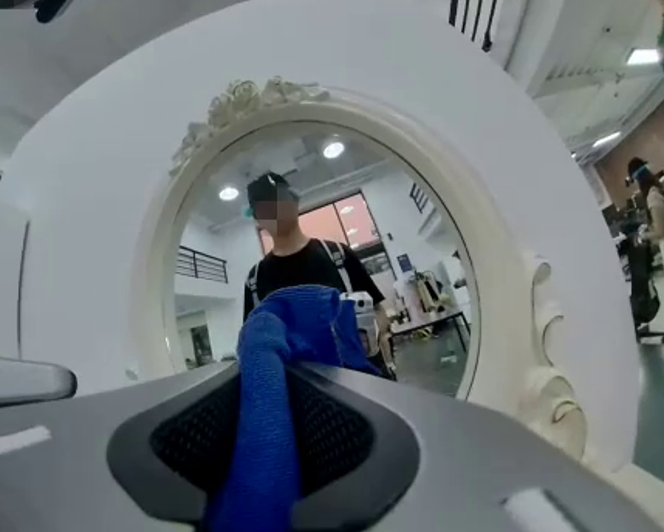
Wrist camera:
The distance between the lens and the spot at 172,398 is 57 mm.
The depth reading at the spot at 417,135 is 280 mm.
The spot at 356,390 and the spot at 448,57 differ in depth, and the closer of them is the spot at 356,390.
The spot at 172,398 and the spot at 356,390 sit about 62 mm from each other.
